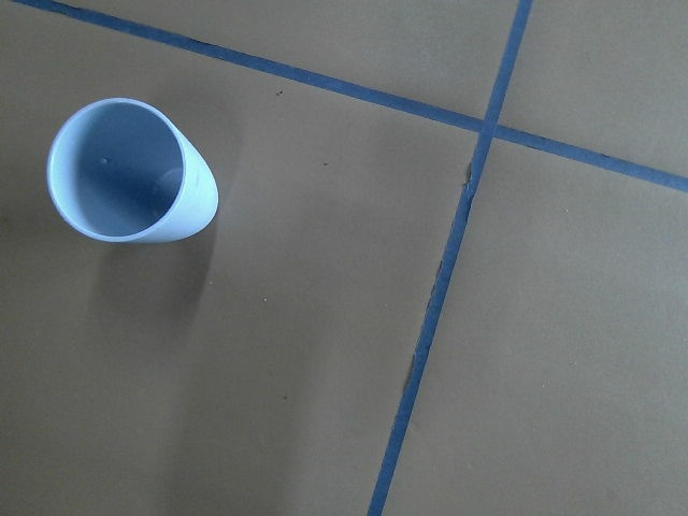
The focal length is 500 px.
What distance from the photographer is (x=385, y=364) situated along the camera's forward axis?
14.41 inches

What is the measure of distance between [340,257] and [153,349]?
15.5 centimetres

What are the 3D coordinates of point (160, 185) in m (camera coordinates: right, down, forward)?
(-0.138, -0.053, 0.372)

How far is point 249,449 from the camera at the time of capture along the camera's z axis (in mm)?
365

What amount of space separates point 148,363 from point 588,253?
33.6 cm

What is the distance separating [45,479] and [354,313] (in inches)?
10.25

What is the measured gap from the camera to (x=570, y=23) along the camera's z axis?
0.38 meters

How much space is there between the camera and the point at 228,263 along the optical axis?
1.221 feet

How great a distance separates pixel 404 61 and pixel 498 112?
80 mm

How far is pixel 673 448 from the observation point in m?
0.36

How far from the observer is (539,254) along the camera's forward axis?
36.7 centimetres

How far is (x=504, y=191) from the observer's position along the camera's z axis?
1.213 ft

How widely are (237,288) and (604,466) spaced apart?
0.30m

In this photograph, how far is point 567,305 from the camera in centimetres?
36.5

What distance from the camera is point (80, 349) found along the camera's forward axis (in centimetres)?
37.1

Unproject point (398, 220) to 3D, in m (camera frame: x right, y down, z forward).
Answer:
(0.039, -0.026, 0.371)

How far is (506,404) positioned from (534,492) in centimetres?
6.6

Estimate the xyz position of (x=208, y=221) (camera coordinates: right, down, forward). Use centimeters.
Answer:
(-10.0, -2.5, 36.1)
